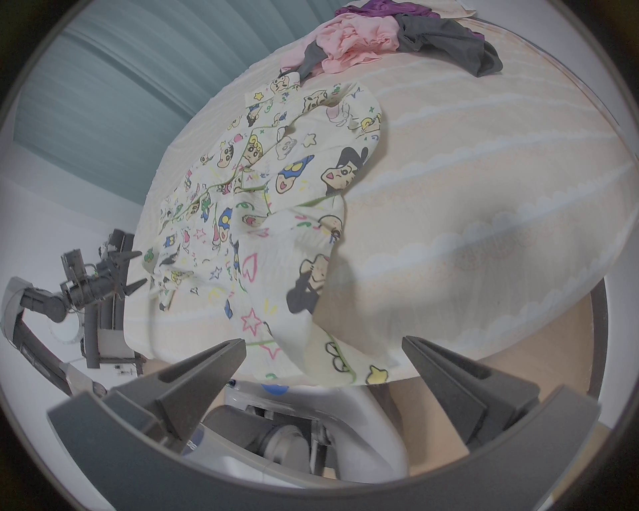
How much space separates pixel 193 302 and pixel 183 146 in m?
0.835

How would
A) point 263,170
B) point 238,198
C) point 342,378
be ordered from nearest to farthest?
1. point 342,378
2. point 238,198
3. point 263,170

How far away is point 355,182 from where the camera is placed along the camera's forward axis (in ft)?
0.541

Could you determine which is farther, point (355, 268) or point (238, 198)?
point (238, 198)

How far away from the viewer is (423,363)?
0.065m

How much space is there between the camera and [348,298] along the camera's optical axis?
142 millimetres

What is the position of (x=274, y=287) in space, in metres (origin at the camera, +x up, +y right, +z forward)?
(-0.022, -0.031, 0.117)

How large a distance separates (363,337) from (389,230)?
9.2 cm

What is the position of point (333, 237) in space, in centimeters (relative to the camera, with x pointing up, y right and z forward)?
(1.6, 1.3, 15.0)

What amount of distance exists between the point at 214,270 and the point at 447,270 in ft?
0.894

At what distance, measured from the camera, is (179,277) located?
0.232 metres

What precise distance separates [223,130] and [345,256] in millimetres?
518

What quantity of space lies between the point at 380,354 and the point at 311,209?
14.4cm

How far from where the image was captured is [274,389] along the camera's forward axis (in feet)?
1.118

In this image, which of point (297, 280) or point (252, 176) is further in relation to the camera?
point (252, 176)

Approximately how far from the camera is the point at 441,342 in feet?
0.340

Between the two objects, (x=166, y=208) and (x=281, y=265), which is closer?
(x=281, y=265)

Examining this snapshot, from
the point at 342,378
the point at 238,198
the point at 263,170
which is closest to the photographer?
the point at 342,378

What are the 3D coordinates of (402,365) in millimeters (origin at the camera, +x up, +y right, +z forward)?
(-85, 65, 111)

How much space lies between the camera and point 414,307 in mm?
118

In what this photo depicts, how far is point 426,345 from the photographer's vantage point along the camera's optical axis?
7.0 cm

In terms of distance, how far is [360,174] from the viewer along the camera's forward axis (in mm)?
164

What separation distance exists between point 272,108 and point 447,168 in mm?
291
